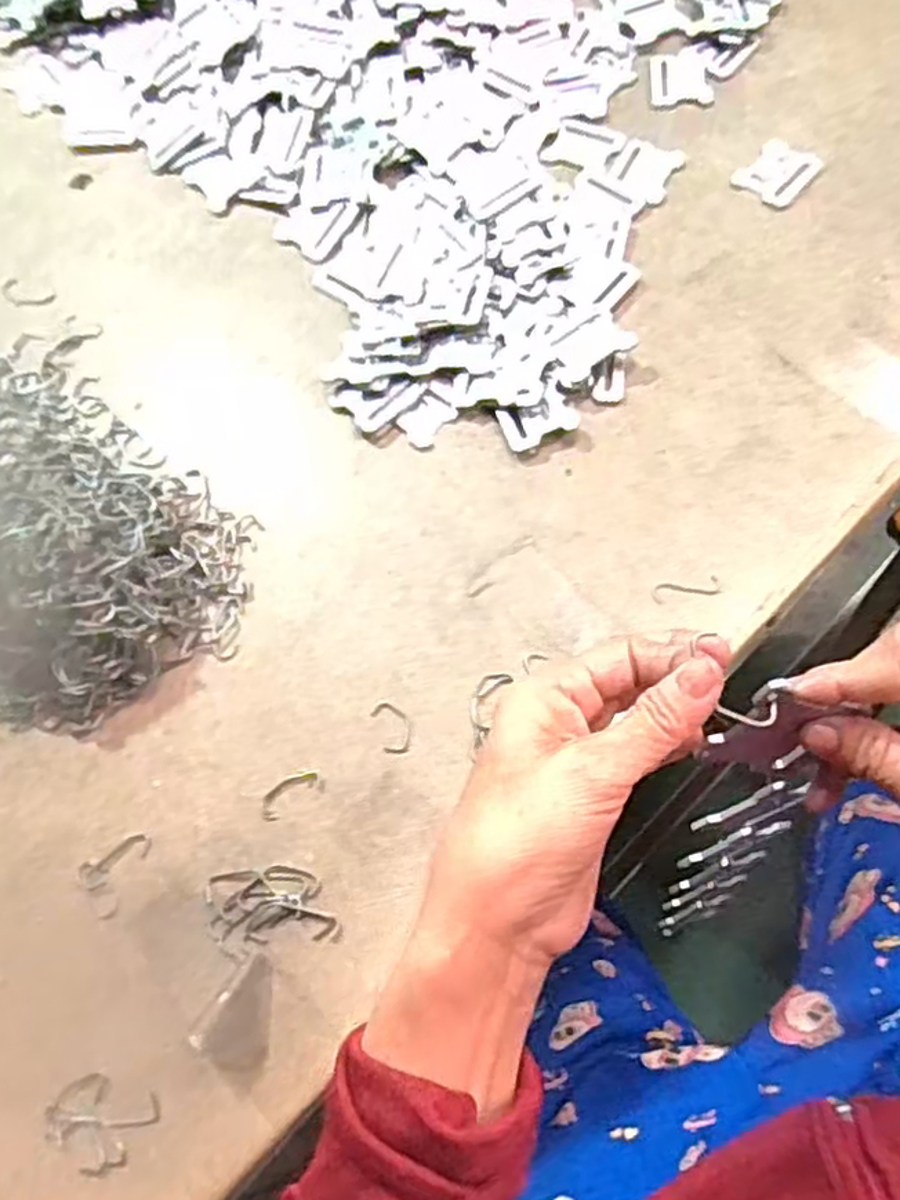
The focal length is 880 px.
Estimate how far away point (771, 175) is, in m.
0.606
